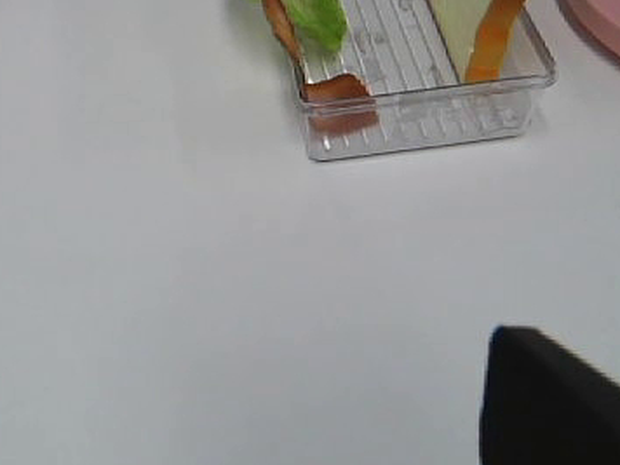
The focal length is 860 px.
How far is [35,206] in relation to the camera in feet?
1.49

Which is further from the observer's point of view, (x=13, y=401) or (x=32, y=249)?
(x=32, y=249)

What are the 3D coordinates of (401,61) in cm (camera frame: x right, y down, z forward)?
(5.5, -10.4, 52.5)

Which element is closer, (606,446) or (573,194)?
(606,446)

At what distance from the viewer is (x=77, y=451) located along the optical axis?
0.37m

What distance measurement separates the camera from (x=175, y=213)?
1.483 feet

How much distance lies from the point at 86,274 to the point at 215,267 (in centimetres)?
6.5

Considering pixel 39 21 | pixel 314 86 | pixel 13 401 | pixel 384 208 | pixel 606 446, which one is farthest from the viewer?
pixel 39 21

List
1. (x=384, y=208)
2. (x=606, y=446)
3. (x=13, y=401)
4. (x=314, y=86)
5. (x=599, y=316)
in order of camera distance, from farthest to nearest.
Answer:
(x=314, y=86) > (x=384, y=208) > (x=599, y=316) > (x=13, y=401) > (x=606, y=446)

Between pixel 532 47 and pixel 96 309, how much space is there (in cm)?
26.6

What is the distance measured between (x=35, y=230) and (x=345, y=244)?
0.16 m

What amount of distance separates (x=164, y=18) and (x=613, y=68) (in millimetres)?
276

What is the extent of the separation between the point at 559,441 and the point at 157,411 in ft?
1.00

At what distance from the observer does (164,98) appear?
504 millimetres

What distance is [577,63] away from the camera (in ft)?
1.73

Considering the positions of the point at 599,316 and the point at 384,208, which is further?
the point at 384,208

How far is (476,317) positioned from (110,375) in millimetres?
173

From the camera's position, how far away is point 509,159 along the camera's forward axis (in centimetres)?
48.0

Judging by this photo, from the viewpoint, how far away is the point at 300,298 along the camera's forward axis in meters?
0.42

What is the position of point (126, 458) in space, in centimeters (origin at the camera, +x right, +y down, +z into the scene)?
(-7.9, 9.7, 37.3)

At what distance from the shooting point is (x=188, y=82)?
1.682 ft

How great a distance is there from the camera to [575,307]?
1.392ft

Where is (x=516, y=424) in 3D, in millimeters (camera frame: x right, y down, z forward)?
(26, 24, 114)
